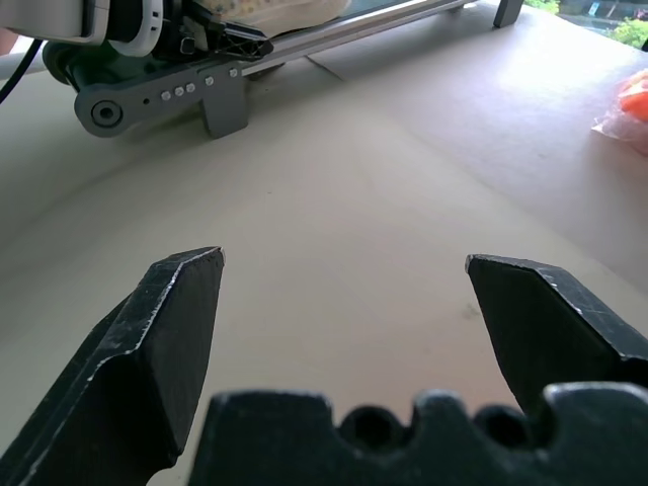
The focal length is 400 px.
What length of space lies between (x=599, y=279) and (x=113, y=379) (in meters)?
0.27

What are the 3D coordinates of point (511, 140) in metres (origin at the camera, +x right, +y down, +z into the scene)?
(0.161, -0.087, 0.335)

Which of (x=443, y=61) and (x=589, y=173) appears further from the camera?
(x=443, y=61)

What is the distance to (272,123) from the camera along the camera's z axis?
1.147 ft

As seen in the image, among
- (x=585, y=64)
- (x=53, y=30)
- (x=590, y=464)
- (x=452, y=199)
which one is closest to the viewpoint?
(x=590, y=464)

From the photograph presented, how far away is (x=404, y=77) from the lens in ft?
1.33

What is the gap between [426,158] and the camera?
31.8 centimetres

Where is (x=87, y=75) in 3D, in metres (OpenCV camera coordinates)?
(-0.168, -0.121, 0.284)

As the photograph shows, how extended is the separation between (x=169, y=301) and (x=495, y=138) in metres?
0.34

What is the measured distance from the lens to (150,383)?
0.193 feet

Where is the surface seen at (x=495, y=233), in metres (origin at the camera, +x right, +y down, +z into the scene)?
(0.116, -0.007, 0.266)

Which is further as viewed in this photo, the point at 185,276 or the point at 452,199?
the point at 452,199

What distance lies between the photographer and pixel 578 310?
0.07m

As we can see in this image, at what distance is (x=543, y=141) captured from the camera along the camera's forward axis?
334 millimetres

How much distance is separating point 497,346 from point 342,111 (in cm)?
30.8

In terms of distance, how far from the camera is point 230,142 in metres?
0.33

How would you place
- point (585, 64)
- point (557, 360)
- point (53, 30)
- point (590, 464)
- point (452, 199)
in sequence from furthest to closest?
1. point (585, 64)
2. point (452, 199)
3. point (53, 30)
4. point (557, 360)
5. point (590, 464)

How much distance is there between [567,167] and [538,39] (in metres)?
0.25

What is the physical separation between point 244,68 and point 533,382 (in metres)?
0.31

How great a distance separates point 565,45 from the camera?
0.46 metres

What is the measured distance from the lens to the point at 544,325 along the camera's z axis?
0.07 meters

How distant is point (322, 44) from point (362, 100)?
62 mm

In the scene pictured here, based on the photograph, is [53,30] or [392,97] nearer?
[53,30]
